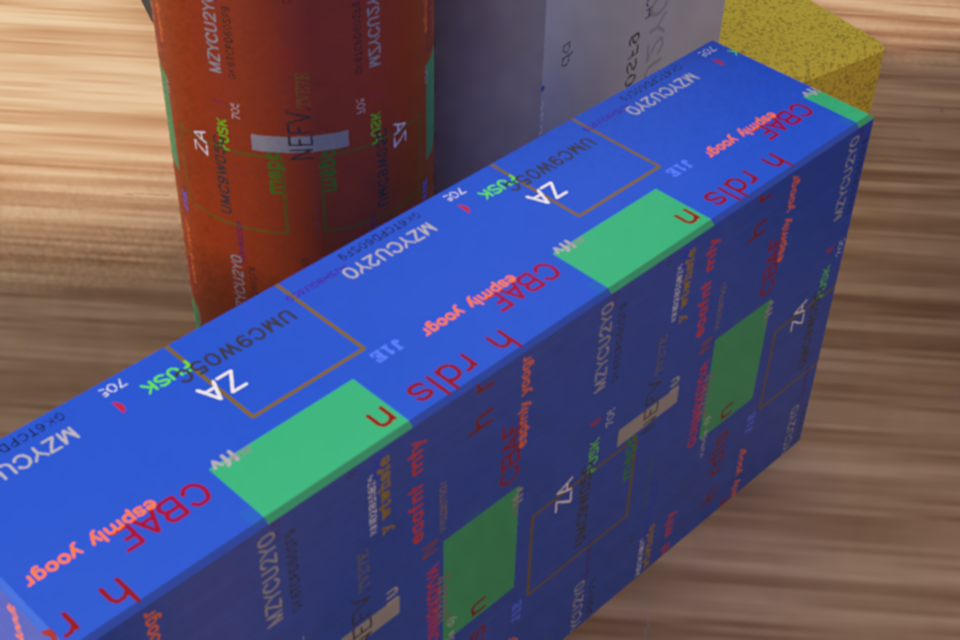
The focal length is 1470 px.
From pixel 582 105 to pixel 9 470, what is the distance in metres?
0.153

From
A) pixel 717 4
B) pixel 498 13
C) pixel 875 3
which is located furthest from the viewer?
pixel 875 3

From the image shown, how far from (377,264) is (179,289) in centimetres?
13.9

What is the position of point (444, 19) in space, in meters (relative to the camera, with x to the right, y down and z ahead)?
(-0.007, -0.061, 0.297)

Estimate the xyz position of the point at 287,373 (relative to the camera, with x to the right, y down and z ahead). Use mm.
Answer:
(-28, 8, 213)

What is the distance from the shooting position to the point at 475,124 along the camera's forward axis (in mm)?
308

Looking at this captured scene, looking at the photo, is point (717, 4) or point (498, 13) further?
point (717, 4)

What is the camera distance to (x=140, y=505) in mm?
193

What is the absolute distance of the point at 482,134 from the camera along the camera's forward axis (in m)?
0.308

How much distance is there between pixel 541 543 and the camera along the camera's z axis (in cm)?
25.4

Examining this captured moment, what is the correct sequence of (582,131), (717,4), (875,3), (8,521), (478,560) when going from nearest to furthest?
(8,521)
(478,560)
(582,131)
(717,4)
(875,3)

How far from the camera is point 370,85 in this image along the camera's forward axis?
268 millimetres

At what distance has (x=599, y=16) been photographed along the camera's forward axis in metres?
0.297

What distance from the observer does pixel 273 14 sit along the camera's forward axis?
253 mm

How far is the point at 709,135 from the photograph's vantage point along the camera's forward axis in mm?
262

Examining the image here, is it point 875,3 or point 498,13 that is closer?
point 498,13

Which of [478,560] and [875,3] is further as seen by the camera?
[875,3]

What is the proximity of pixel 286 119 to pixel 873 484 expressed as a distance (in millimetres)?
147

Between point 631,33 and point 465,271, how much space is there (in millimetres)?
103

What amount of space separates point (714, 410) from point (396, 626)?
0.082 meters

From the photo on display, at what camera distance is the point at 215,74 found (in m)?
0.264

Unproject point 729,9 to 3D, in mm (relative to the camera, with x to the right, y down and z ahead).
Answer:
(68, -85, 403)

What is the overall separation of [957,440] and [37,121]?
259 millimetres
